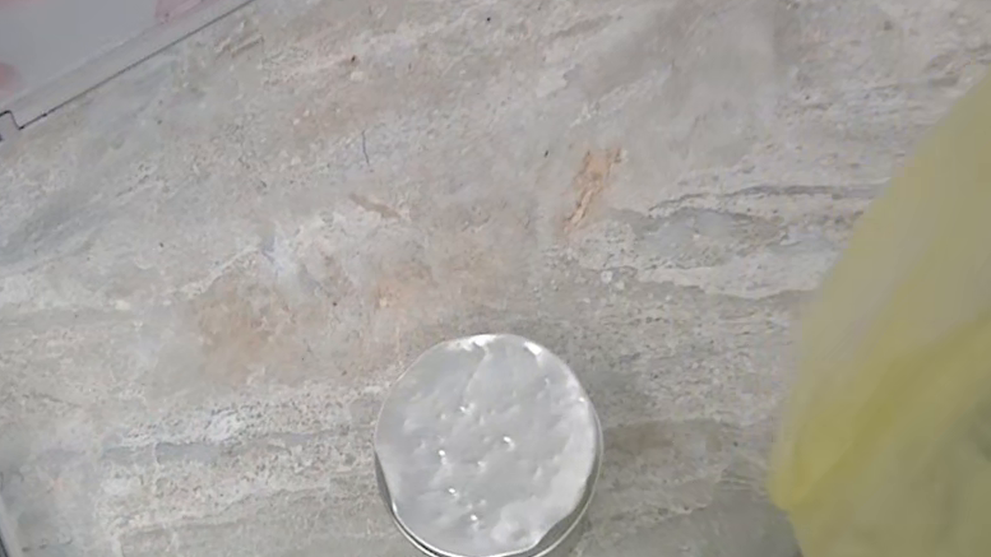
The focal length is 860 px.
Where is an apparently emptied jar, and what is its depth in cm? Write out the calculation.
Location: (486, 441)
Endpoints: (375, 458), (598, 458)
Size in the image = 598 - 375 = 223 px
Actual size ~ 8.2 cm
Distance from the camera = focal length * actual size / size in the image = 860 * 8.2 / 223 = 31.6 cm
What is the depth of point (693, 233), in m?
0.419
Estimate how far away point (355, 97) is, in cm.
45.4
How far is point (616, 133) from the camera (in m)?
0.442
